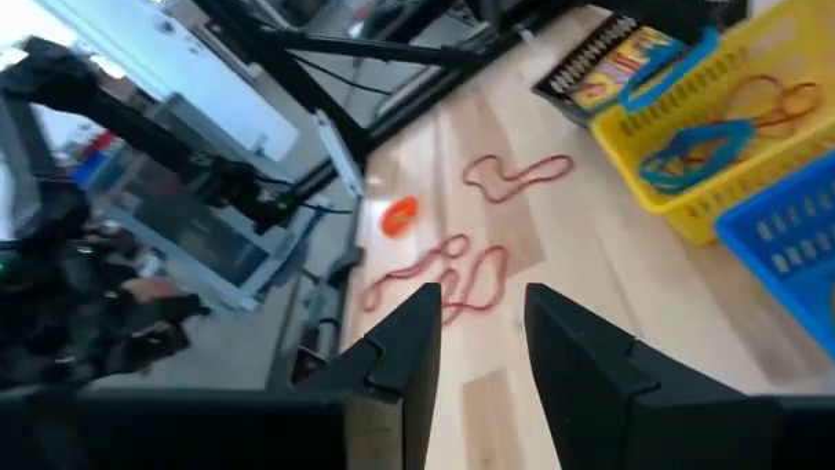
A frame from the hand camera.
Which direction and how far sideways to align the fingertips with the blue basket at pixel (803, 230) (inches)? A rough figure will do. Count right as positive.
7
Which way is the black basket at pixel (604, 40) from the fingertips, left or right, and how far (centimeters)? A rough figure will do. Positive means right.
14
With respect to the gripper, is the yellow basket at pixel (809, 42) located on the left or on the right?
right
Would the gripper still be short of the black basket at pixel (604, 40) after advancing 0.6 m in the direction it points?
Nope
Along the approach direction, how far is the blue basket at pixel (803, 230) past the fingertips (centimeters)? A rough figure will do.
11
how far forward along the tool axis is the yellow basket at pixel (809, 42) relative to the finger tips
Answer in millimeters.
215
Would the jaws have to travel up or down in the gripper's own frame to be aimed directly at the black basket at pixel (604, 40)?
up
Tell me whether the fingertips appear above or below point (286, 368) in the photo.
Above
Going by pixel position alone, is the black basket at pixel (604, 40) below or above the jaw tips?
Above
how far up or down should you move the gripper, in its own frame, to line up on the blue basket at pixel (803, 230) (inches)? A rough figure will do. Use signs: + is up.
-1
